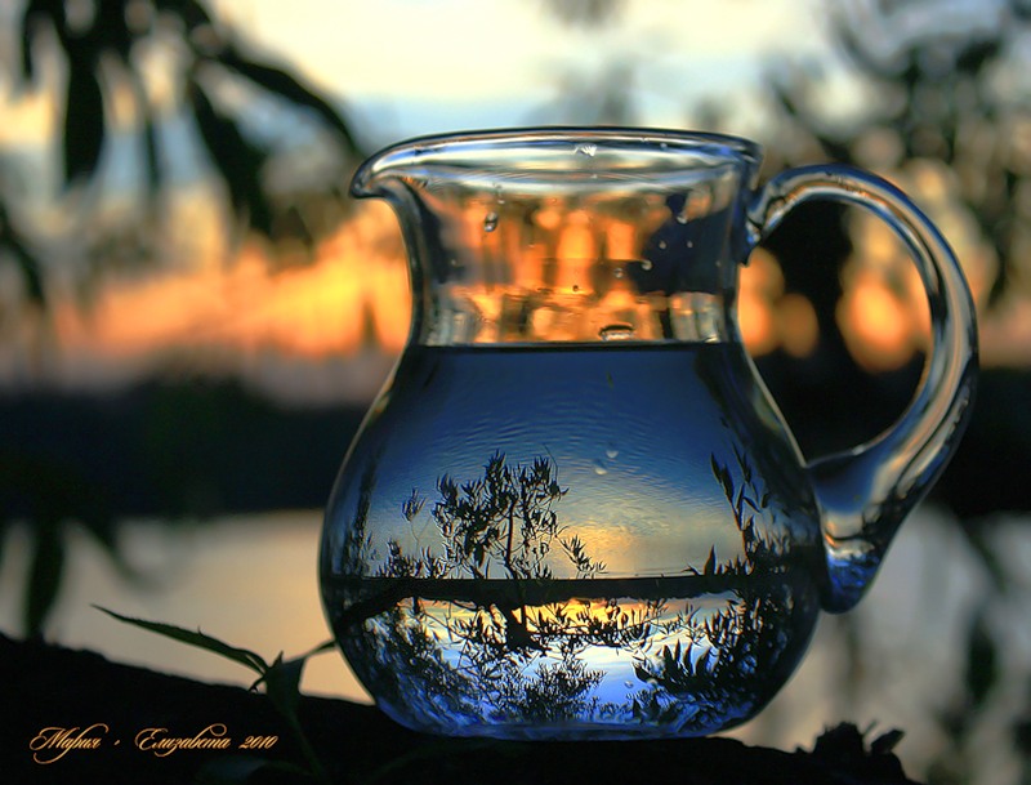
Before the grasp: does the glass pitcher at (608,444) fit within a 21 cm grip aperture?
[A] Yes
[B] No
A
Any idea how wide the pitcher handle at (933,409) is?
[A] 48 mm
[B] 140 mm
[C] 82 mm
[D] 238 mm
A
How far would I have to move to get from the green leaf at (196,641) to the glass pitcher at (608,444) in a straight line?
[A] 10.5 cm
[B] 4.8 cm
A
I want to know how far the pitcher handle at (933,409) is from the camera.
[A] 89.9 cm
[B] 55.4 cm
B
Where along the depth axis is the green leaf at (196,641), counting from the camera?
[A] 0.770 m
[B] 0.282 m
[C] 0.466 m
C
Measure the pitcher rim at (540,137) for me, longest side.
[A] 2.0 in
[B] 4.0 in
B
